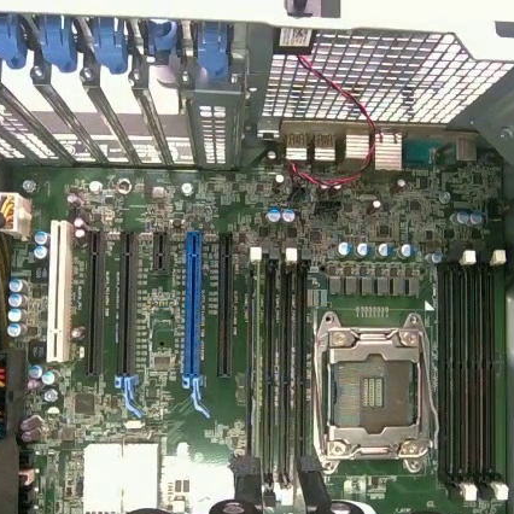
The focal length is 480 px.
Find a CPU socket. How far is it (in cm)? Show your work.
Location: (373, 398)
Edges: (373, 328), (375, 459)
Apparent size = √((375 − 373)² + (459 − 328)²) = 131 px
Physical size ≈ 8.4 cm
Depth = focal length × physical size ÷ apparent size = 480 × 8.4 ÷ 131 = 30.8 cm
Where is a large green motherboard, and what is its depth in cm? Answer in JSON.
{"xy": [156, 453], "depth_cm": 29.3}
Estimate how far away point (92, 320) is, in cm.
29.2
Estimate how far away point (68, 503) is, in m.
0.29
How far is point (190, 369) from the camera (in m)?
0.29
